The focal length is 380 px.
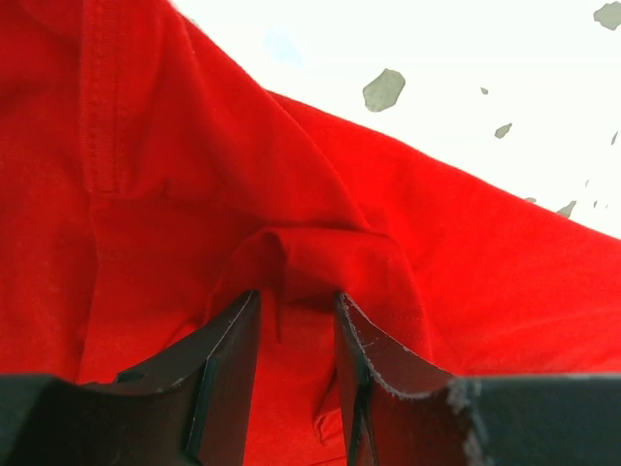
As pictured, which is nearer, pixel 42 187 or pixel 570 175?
pixel 42 187

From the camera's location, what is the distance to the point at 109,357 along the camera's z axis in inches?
5.55

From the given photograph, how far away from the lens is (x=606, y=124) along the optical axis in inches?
7.70

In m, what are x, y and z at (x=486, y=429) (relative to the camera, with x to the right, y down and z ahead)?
(0.014, 0.016, 0.031)

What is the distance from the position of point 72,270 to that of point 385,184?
0.389ft

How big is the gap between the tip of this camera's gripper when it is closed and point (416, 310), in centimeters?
5.3

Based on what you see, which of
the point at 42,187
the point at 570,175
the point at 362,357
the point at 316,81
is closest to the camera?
the point at 362,357

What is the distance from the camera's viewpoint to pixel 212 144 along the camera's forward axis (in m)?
0.114

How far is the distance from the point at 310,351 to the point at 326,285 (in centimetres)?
3.6

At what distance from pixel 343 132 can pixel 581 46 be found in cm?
12.2

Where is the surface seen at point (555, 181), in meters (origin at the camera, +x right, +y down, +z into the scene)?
(0.127, -0.029, 0.200)

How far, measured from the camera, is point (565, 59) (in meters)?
0.168

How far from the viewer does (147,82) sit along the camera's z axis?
100 mm

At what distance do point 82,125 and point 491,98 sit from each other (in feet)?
0.508

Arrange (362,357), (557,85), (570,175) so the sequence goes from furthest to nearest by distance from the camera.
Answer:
(570,175) > (557,85) > (362,357)

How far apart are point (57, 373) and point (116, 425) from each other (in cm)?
11.8

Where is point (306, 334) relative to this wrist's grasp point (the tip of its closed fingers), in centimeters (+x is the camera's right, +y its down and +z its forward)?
(0.4, 1.6, 0.9)

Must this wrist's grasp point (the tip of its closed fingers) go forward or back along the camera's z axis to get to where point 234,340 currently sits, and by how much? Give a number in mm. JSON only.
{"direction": "back", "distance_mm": 53}

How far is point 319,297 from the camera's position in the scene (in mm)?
149

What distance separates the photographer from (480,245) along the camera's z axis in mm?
192

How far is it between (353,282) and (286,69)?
81 millimetres

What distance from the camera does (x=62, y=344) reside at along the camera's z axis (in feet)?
0.437

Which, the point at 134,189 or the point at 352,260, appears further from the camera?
the point at 352,260

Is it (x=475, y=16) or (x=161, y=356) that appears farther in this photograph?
(x=475, y=16)

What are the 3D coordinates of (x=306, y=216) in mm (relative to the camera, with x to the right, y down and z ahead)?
(-4, -7, 135)

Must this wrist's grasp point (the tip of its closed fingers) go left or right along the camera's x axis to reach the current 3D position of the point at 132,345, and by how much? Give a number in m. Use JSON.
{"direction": "left", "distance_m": 0.062}

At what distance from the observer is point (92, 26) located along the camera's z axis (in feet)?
0.294
